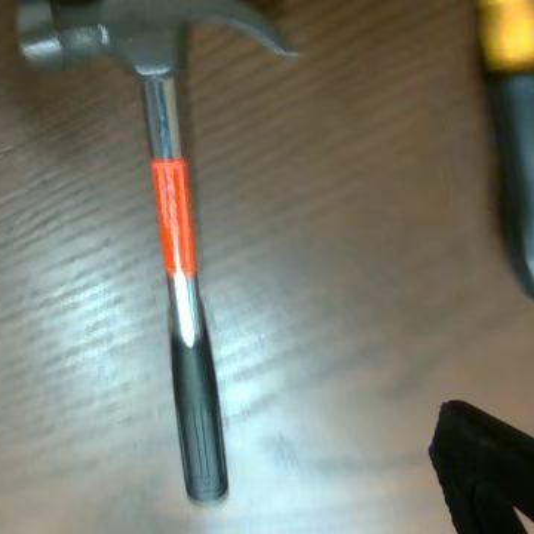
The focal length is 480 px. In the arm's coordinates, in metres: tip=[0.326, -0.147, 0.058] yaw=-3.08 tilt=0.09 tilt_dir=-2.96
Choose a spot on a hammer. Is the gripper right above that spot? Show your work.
Hammer: at (132, 30)
Going straight down, the gripper lands at: (182, 290)
Offset right in the image ≈ -0.011 m
Offset up in the image ≈ 0.076 m
Image right, in the arm's axes = (cos(yaw), sin(yaw)) = (cos(-3.08), sin(-3.08)) = (-0.998, -0.062)
Image up, in the arm's axes = (-sin(yaw), cos(yaw)) = (0.062, -0.998)
Move = offset right * image right + offset up * image up = -0.011 * (-0.998, -0.062) + 0.076 * (0.062, -0.998) = (0.016, -0.075) m
Target = tip + move = (0.326, -0.147) + (0.016, -0.075) = (0.342, -0.222) m
Length of the move = sqrt(0.016^2 + (-0.075)^2) = 0.077 m
Lined up (within 0.02 m)? 0.077 >= 0.02, so no
